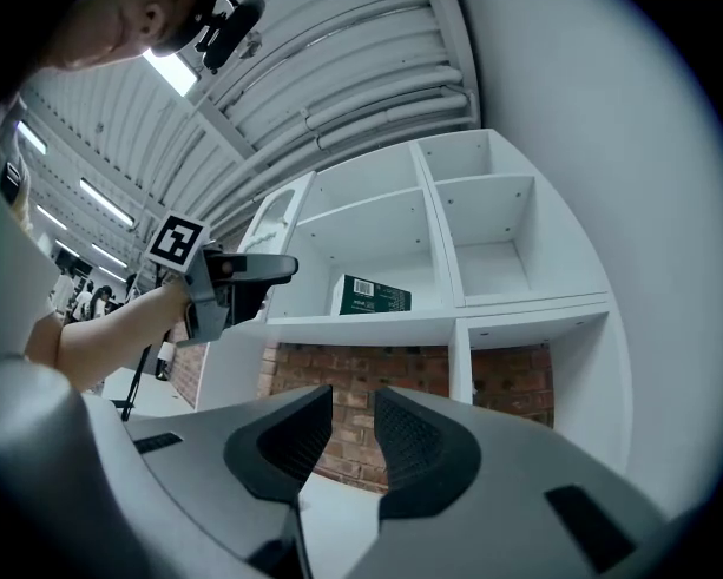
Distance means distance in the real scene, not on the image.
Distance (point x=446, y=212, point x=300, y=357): 71 centimeters
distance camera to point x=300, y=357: 66 centimeters
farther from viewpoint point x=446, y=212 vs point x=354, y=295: Point x=446, y=212
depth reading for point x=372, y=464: 40 centimeters
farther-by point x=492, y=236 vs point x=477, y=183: 13 centimeters
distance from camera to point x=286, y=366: 67 centimeters
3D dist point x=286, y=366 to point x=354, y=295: 54 centimeters
